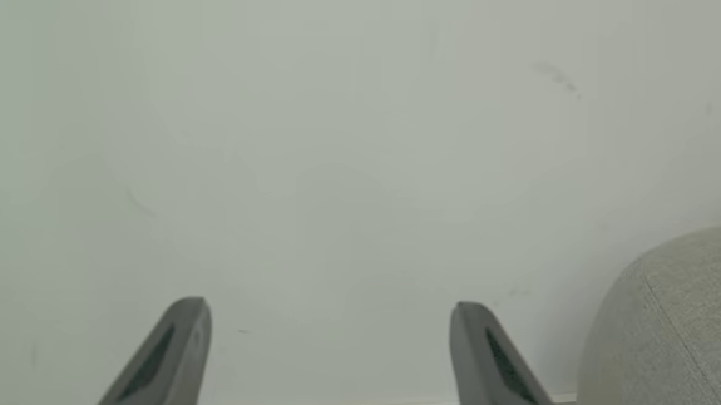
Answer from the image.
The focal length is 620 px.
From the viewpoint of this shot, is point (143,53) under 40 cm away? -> no
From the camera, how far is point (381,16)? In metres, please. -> approx. 0.553 m
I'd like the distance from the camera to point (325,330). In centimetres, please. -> approx. 68.6 cm
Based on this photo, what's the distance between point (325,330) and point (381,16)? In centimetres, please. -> approx. 33.7 cm
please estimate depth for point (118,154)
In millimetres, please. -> approx. 621 mm
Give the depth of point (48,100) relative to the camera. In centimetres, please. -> approx. 60.7 cm
